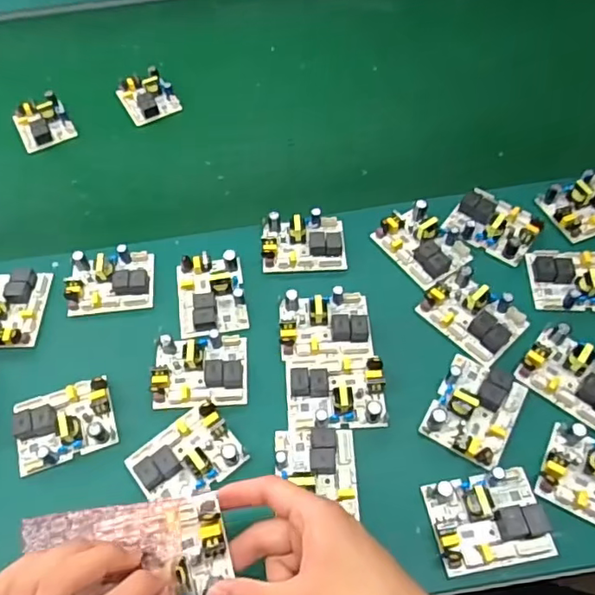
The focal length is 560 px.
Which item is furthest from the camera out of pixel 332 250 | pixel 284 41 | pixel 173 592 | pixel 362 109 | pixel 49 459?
pixel 284 41

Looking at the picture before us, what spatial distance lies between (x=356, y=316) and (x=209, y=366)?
0.137 meters

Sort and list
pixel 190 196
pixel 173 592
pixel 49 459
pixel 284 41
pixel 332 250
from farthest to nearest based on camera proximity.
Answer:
pixel 284 41 → pixel 190 196 → pixel 332 250 → pixel 49 459 → pixel 173 592

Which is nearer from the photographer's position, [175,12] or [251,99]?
[251,99]

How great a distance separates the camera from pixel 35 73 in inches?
30.76

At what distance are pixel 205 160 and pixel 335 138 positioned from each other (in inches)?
6.40

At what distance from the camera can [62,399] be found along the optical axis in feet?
1.553

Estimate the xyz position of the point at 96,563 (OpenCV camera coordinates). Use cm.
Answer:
(-10.6, 14.0, 29.4)

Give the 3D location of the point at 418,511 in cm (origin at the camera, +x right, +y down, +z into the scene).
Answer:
(9.1, 16.2, 43.3)

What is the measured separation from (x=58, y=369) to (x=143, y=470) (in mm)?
140

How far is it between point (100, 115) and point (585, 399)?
640mm

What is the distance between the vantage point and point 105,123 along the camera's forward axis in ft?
2.322

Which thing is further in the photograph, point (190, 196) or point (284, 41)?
point (284, 41)

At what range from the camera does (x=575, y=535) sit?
42.0 cm

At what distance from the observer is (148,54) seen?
0.802m

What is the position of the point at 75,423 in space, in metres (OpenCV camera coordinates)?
(-0.183, 0.104, 0.457)

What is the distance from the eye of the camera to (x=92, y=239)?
1.915ft

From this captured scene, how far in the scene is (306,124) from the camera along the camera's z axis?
0.695 m

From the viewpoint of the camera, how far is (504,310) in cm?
51.4

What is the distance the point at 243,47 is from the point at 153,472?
62.2 centimetres

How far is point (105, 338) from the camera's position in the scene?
51.9 cm

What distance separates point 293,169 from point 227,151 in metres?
0.086

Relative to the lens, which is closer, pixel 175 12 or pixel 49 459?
pixel 49 459
